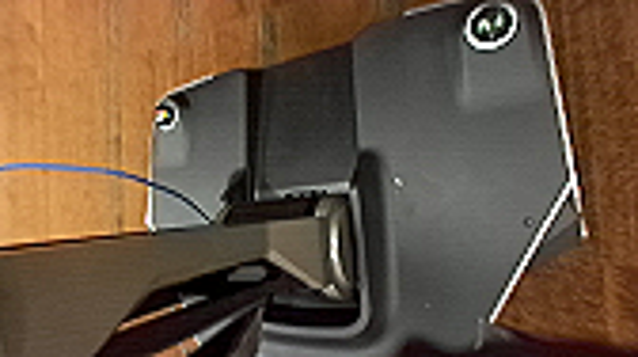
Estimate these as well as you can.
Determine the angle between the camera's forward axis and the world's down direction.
About 26 degrees
